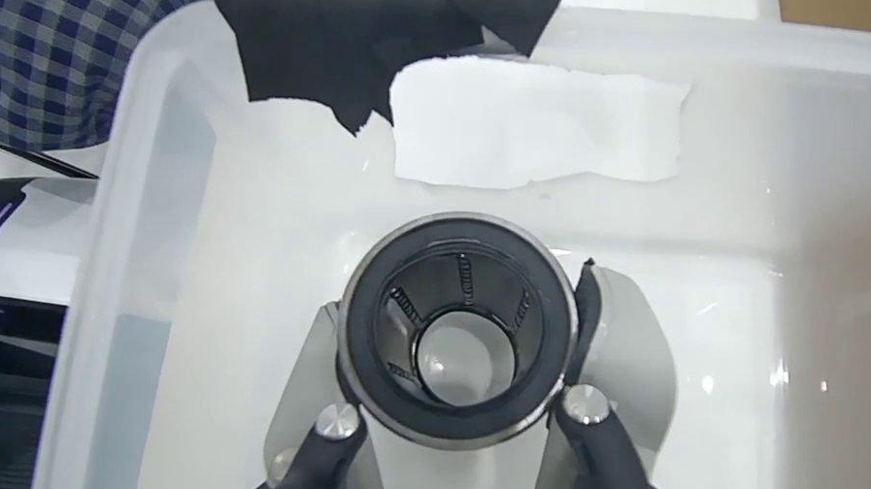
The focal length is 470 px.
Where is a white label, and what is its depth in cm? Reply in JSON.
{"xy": [544, 123], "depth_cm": 11.1}
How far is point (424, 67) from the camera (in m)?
0.097
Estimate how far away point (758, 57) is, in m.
0.086
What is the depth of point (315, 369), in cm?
10.3
